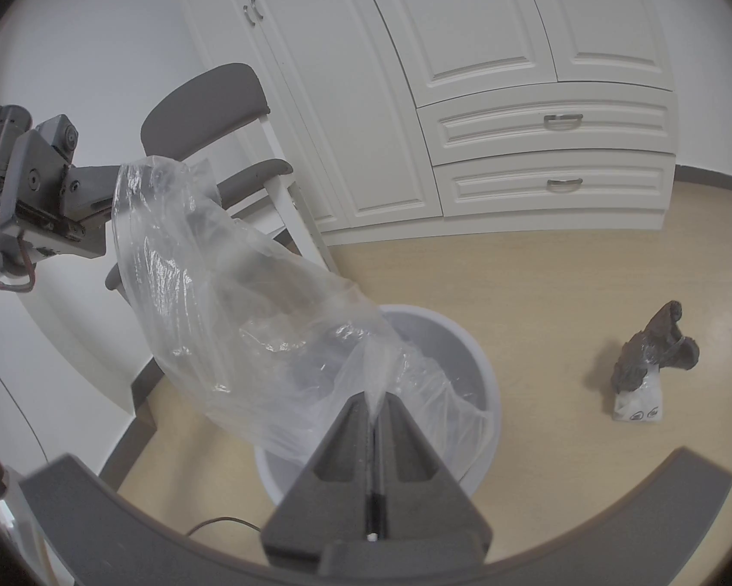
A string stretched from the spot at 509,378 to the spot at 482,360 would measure 26.6 centimetres.
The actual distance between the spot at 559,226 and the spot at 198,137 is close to 110.9 centimetres.
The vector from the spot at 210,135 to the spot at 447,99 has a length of 65.4 centimetres.
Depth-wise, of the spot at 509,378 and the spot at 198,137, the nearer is the spot at 509,378.
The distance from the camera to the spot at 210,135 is 44.1 centimetres.
